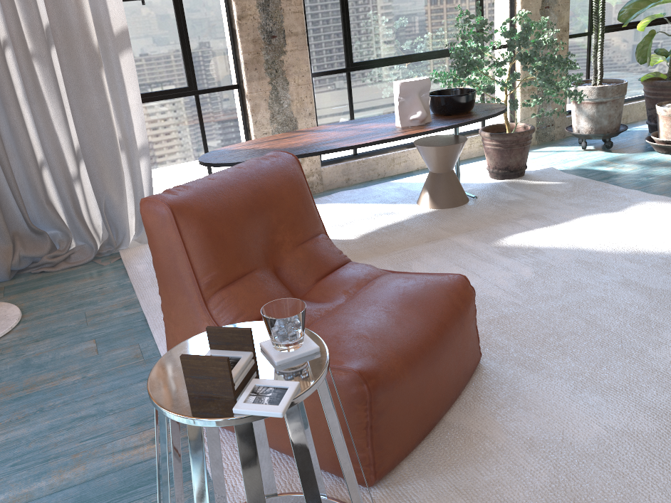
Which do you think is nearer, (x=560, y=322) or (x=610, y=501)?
(x=610, y=501)

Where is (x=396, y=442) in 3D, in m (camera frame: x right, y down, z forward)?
(0.17, 0.53, 1.77)

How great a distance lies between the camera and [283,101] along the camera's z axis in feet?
13.9

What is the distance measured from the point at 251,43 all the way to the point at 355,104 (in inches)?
35.6

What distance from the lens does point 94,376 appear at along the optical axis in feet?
8.06

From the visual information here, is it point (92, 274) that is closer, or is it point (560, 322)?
point (560, 322)

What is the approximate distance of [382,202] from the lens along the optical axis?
4.15 metres

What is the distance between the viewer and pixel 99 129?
11.6 feet

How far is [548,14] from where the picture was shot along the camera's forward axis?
16.1 feet

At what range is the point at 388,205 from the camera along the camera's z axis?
13.4ft

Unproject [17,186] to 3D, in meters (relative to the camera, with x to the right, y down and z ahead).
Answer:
(-1.75, -0.36, 3.48)

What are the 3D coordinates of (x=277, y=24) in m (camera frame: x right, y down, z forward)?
(-0.37, -1.46, 4.06)

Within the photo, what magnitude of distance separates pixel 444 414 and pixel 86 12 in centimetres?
281

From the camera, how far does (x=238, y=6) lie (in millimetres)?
3926

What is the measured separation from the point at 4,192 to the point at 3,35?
850mm

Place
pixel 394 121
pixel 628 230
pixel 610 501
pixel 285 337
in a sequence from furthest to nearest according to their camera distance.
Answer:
pixel 394 121
pixel 628 230
pixel 610 501
pixel 285 337

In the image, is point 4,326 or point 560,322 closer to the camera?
point 560,322

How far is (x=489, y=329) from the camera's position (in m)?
2.48

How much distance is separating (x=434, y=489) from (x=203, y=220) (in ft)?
3.36

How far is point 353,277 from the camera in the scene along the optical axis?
2.19m

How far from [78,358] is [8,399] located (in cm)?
31

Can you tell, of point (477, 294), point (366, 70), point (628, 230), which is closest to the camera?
point (477, 294)

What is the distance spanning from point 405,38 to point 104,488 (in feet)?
12.2
